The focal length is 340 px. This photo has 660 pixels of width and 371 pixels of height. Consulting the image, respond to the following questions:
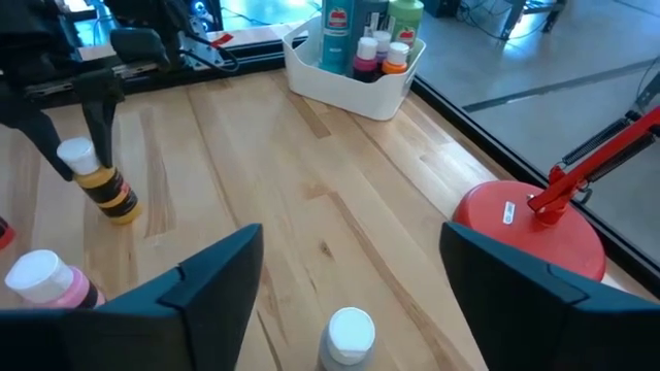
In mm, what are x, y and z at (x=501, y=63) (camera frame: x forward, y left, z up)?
(2608, -1355, 931)

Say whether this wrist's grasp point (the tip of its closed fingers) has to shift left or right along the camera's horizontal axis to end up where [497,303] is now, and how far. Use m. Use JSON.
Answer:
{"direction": "right", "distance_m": 0.029}

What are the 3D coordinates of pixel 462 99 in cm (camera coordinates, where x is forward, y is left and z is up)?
(218.9, -87.7, 54.2)

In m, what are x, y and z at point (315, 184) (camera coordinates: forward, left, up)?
(0.403, 0.016, -0.003)

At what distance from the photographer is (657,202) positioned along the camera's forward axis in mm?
1631

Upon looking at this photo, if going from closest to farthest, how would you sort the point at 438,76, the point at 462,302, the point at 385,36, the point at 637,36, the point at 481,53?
the point at 462,302, the point at 385,36, the point at 438,76, the point at 481,53, the point at 637,36

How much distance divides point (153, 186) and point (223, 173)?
79 mm

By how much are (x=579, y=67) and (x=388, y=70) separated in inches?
117.55

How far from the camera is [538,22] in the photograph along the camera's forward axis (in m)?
3.181

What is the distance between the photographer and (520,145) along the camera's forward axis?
1881mm

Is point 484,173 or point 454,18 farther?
point 454,18

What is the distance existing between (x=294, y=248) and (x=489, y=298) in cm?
27.2

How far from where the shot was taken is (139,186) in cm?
38.3

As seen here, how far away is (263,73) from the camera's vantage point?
0.582m

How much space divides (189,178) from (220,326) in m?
0.354

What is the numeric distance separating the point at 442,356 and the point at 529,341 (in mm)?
243

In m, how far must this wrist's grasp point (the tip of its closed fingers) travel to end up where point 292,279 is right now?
0.224

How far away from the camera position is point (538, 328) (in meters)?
0.066

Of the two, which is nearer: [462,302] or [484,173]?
[462,302]

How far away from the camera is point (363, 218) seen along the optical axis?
0.373m

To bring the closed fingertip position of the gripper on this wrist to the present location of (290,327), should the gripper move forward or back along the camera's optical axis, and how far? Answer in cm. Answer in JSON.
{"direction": "forward", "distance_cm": 17.6}

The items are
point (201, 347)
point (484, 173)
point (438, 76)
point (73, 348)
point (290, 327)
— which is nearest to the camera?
point (73, 348)

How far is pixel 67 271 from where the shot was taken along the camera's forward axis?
0.216 meters

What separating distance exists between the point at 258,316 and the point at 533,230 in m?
0.285

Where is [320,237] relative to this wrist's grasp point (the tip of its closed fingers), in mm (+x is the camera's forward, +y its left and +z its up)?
(242, 19, -39)

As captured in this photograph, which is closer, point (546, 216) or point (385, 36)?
point (546, 216)

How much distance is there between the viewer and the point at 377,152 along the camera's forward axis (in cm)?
45.5
